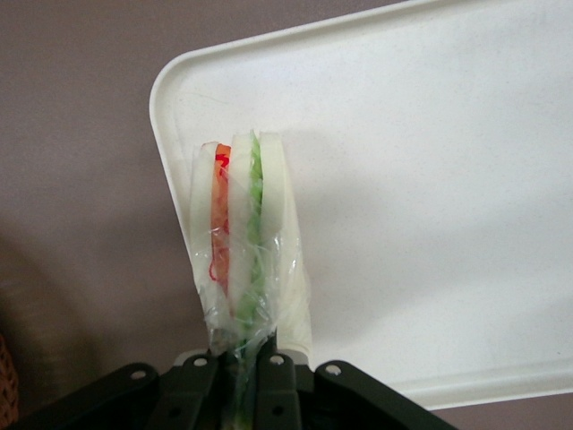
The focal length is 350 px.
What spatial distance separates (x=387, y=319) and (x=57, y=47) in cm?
27.7

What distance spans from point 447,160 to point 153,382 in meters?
0.200

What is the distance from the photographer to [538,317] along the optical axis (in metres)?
0.242

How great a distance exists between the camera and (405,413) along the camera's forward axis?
91 mm

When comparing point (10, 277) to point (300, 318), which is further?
point (10, 277)

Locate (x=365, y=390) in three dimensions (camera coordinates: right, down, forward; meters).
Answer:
(0.022, 0.050, 0.101)

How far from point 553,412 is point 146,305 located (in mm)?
315

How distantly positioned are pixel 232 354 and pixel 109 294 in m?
0.166

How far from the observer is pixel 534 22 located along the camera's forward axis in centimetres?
19.6

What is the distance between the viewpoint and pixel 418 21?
0.651 feet

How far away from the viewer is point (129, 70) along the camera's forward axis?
21.3 centimetres

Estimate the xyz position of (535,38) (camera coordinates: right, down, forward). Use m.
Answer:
(0.142, -0.104, 0.198)

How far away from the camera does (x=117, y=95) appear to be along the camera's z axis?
0.713ft

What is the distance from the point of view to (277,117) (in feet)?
0.702

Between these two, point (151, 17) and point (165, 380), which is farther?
point (151, 17)

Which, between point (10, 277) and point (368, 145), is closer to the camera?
point (368, 145)

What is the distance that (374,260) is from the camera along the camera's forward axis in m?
0.235

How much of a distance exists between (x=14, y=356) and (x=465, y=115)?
0.362 meters

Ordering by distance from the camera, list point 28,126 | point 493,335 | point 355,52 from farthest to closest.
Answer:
point 493,335, point 28,126, point 355,52

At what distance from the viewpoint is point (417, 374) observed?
25.6 cm

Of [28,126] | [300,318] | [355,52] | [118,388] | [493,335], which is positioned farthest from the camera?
[493,335]

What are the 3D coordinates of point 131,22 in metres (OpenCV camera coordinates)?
(-0.094, -0.118, 0.206)

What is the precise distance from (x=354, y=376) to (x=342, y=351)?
154 millimetres
